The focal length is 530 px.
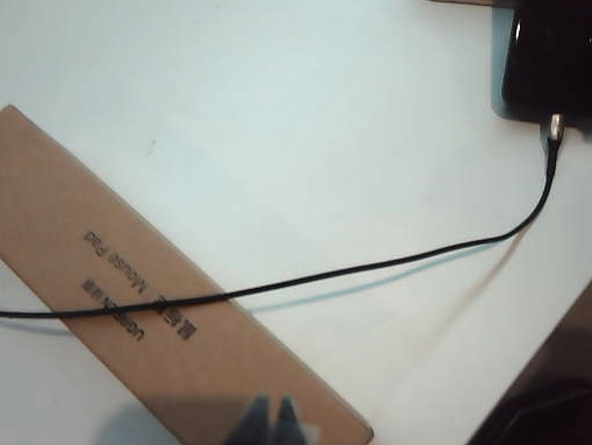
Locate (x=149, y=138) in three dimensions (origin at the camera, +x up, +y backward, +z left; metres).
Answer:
(0.063, -0.399, 0.109)

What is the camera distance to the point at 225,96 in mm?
406

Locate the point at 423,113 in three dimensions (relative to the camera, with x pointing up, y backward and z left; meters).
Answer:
(0.082, -0.389, -0.096)

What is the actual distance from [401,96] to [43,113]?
0.272 meters

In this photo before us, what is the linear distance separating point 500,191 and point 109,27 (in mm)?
331

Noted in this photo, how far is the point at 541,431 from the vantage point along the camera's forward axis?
0.909 metres

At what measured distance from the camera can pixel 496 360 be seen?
0.334 m

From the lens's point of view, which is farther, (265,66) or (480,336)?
(265,66)

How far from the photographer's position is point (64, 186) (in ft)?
1.042

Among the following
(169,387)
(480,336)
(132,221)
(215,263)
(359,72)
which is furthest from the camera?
(359,72)

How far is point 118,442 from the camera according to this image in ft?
1.105

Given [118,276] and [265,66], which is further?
[265,66]

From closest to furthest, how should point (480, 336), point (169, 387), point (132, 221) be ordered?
point (169, 387)
point (132, 221)
point (480, 336)

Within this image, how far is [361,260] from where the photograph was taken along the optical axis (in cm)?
35.9

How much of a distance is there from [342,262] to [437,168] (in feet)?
0.322

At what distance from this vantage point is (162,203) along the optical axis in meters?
0.382

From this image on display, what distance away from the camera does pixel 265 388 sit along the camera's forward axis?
0.277 m

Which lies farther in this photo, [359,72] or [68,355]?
[359,72]

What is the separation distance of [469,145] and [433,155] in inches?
1.10

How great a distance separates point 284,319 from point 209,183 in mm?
112

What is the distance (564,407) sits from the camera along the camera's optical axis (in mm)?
920

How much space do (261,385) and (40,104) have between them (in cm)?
28.4

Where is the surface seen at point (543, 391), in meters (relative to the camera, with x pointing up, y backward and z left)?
(-0.321, -0.994, -0.470)
